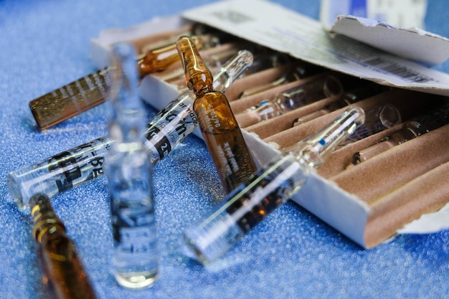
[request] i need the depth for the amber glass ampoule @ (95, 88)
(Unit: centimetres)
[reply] About 30.0 centimetres.
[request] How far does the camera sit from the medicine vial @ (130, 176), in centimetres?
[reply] About 21.8 centimetres.
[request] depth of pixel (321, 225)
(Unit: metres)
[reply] About 0.254 metres.
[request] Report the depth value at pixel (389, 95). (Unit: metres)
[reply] About 0.296 metres.
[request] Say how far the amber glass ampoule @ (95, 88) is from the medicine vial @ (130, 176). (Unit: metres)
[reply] About 0.090 metres.
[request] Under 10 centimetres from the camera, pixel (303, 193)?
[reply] No.
